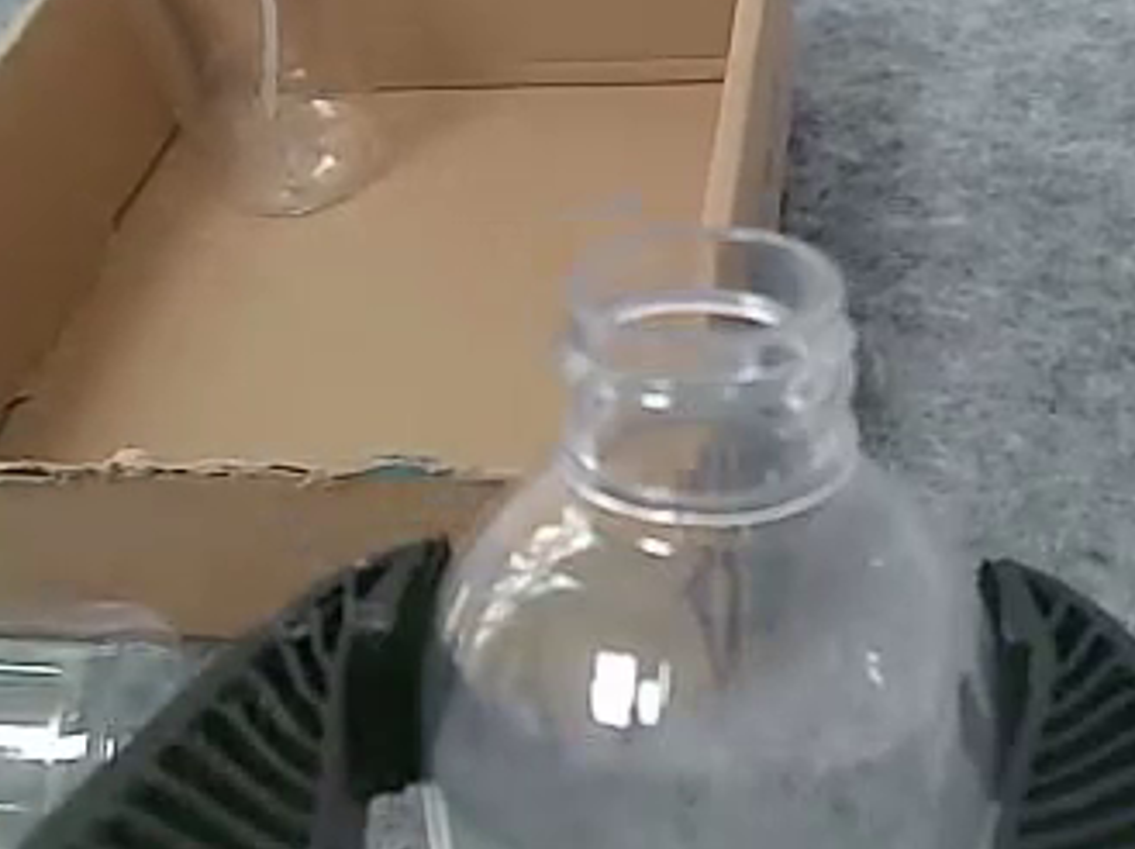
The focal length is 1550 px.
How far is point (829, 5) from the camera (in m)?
0.372
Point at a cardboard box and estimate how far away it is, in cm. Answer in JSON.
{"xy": [63, 381], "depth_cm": 31.4}
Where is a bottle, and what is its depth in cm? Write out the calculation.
Location: (715, 681)
Endpoints: (429, 667), (988, 667)
Apparent span = 988 - 429 = 559 px
Actual span ≈ 4.2 cm
Depth = focal length × actual span / apparent span = 1550 × 4.2 / 559 = 11.6 cm
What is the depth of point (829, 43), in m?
0.362
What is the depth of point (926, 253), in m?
0.308
